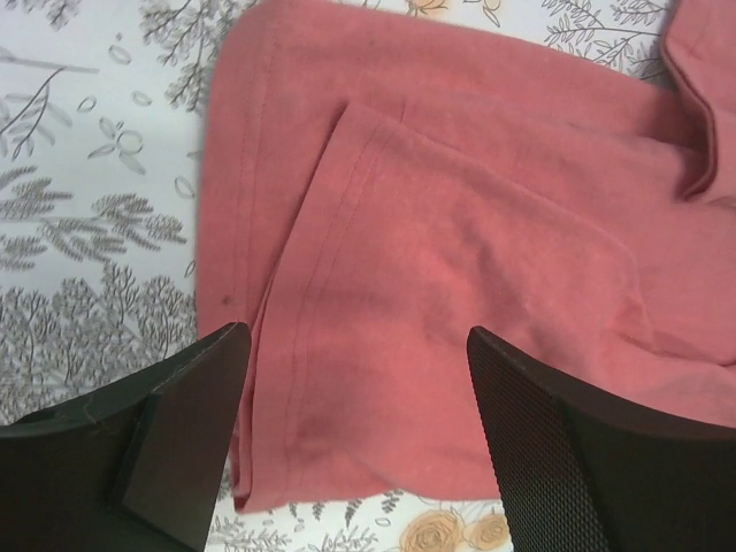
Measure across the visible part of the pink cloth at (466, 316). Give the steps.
Actual span ~ 21.7 cm
Edges: (466, 30), (466, 498)
Span in the image = 498 - 30 = 468 px
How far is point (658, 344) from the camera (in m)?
0.253
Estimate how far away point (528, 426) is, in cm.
9.3
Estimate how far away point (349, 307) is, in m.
0.203
